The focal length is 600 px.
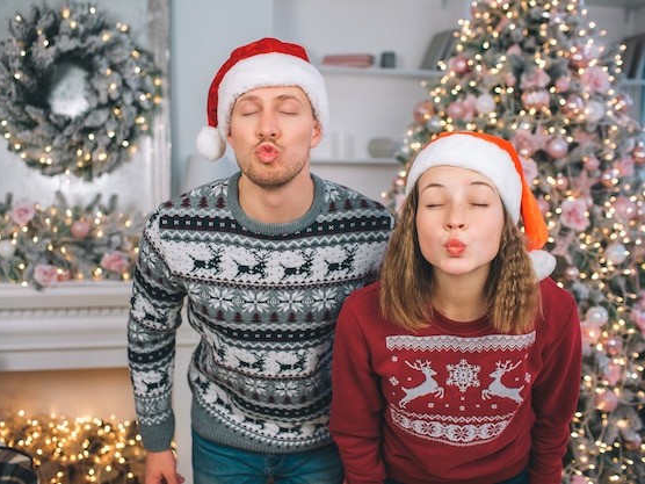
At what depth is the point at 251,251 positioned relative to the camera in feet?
4.05

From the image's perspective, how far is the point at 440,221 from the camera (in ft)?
3.50

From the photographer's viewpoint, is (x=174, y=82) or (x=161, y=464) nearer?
(x=161, y=464)

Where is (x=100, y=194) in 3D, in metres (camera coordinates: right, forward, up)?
(-0.92, 2.49, 0.20)

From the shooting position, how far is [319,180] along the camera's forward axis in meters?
1.32

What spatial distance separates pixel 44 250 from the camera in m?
2.26

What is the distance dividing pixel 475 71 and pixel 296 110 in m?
1.22

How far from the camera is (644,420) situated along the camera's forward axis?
7.14 ft

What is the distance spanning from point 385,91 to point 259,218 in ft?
8.85

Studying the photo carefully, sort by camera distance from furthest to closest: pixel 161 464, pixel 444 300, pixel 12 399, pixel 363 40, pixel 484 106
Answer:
pixel 363 40, pixel 12 399, pixel 484 106, pixel 161 464, pixel 444 300

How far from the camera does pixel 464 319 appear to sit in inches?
45.9

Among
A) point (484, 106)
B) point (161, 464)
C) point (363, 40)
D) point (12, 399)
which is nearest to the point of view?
point (161, 464)

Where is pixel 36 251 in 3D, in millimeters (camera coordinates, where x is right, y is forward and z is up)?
(-1071, 2248, -35)

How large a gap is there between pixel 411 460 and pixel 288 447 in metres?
0.27

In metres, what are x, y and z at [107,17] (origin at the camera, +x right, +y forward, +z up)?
(-0.89, 2.48, 0.92)

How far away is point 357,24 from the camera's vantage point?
144 inches

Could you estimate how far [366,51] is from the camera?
12.1 feet

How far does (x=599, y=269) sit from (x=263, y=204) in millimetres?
1366

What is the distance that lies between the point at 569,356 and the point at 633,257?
111cm

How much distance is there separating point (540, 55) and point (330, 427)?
1535mm

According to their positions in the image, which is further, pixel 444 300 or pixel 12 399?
pixel 12 399

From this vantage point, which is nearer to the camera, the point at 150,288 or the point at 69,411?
the point at 150,288

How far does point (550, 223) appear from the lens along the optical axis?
2037 mm
